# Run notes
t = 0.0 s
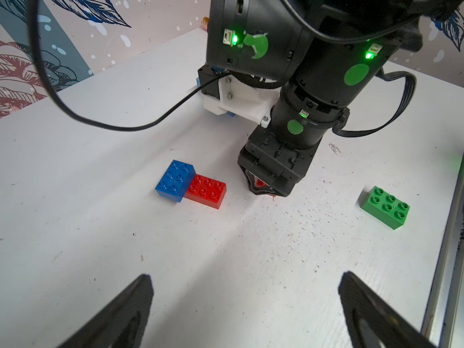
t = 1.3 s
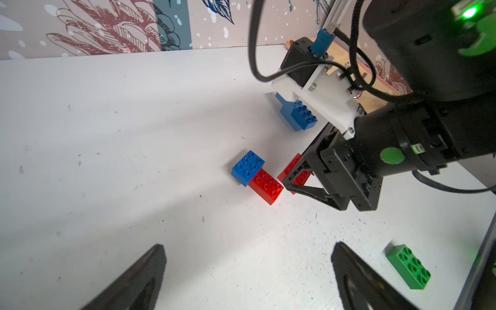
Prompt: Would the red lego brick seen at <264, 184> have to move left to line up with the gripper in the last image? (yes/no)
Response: Yes.

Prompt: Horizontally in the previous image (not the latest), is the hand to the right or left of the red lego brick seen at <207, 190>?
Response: right

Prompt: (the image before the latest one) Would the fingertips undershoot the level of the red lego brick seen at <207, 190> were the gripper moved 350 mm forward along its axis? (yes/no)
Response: No.

